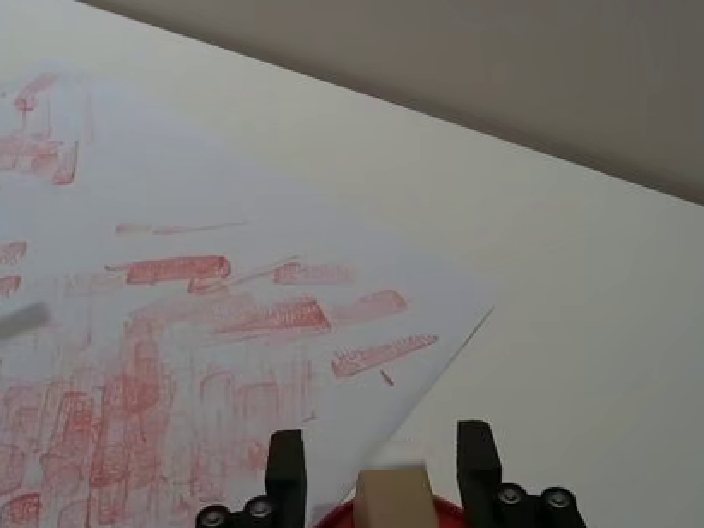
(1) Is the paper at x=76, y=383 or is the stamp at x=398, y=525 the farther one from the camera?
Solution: paper
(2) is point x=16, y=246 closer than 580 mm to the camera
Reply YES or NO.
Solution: YES.
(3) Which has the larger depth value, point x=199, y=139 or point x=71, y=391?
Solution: point x=199, y=139
